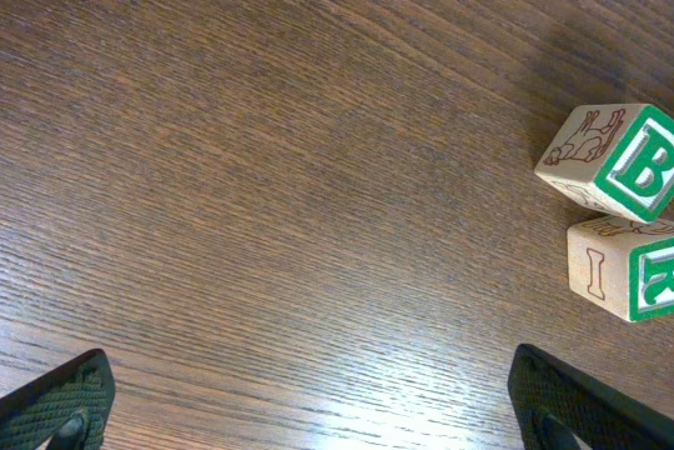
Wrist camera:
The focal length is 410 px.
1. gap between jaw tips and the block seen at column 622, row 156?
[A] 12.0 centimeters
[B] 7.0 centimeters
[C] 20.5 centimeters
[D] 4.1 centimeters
A
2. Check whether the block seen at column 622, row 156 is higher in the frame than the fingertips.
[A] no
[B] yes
B
